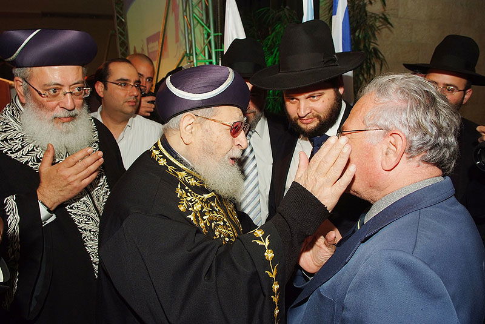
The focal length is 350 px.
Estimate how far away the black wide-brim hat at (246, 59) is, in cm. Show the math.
Edge pixels: (229, 46), (265, 67)
Real size ≈ 17.0 cm
Apparent size = sqrt((265 - 229)^2 + (67 - 46)^2) = 42 px
Depth = focal length * real size / apparent size = 350 * 17.0 / 42 = 141.7 cm
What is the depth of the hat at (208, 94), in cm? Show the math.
Edge pixels: (155, 101), (249, 89)
Real size ≈ 24.3 cm
Apparent size = sqrt((249 - 155)^2 + (101 - 89)^2) = 95 px
Depth = focal length * real size / apparent size = 350 * 24.3 / 95 = 89.5 cm
